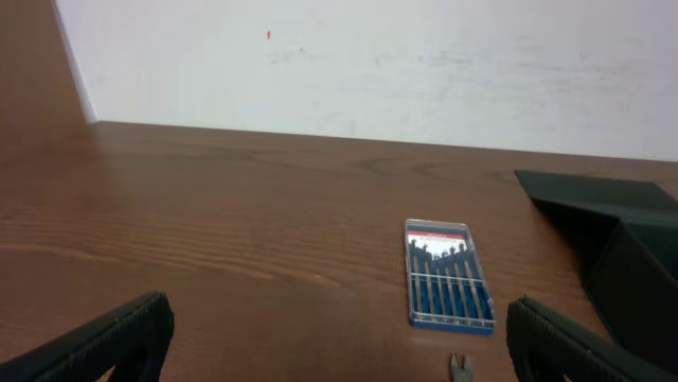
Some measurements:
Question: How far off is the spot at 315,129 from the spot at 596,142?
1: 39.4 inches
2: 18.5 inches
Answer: 2

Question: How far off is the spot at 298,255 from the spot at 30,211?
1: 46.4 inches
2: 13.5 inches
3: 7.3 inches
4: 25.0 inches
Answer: 2

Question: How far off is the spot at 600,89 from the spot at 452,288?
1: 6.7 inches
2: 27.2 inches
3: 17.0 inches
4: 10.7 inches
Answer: 3

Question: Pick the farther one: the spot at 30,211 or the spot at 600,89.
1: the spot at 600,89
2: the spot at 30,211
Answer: 1

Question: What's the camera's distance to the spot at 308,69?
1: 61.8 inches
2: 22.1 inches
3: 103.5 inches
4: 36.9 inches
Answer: 2

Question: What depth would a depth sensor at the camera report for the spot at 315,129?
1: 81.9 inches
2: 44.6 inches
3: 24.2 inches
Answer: 3

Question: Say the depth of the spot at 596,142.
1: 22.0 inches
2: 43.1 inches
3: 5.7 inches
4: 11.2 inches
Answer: 1

